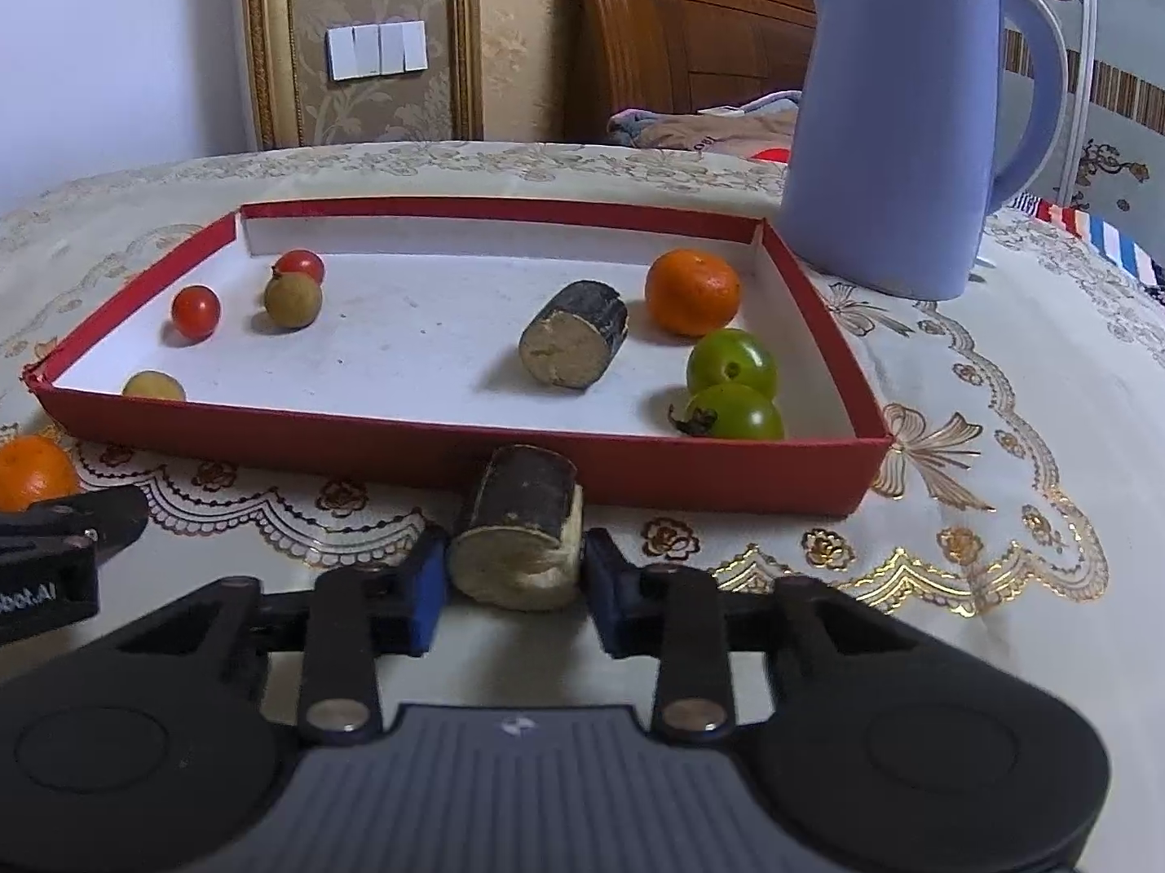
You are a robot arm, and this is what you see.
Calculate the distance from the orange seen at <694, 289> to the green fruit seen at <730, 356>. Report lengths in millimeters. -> 58 mm
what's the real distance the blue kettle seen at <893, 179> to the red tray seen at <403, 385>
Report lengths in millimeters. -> 305 mm
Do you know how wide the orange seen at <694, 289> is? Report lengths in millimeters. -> 44 mm
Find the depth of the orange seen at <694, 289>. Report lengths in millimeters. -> 254 mm
